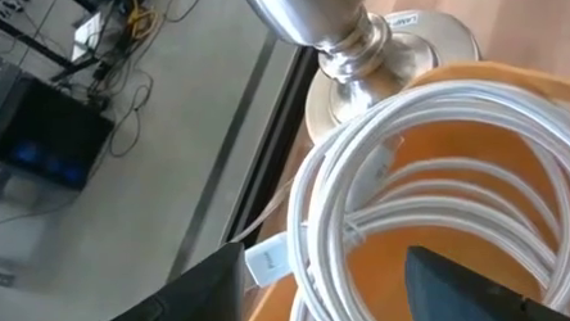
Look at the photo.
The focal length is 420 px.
Q: The point at 290,0 is how far from the camera (cm)? Number only.
A: 20.5
Q: How far from the camera would you say the point at 344,222 is (cm)? Number only.
A: 19.1
Q: need distance the point at 556,289 to the point at 114,122
Report lengths in cm. Number only.
A: 254.1
Q: Distance, the point at 82,21 to the point at 163,95 (cm)? Number only.
A: 117.8
Q: What depth does the camera see the point at 82,21 at (cm)? Number only.
A: 292.9
Q: which one is more distant the point at 556,289 or the point at 163,95
A: point at 163,95
